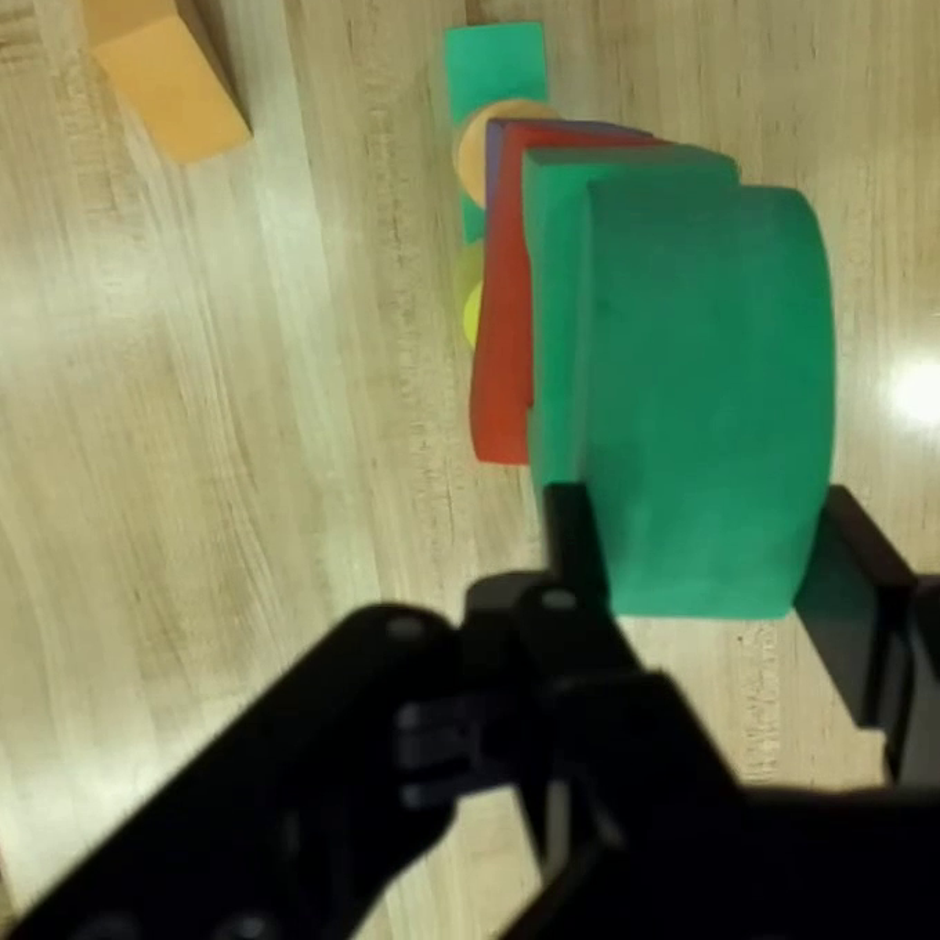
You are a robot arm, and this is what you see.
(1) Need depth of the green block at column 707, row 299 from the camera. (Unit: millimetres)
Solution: 160 mm
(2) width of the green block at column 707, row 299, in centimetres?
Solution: 4.0 cm
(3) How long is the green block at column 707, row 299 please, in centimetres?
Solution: 7.3 cm
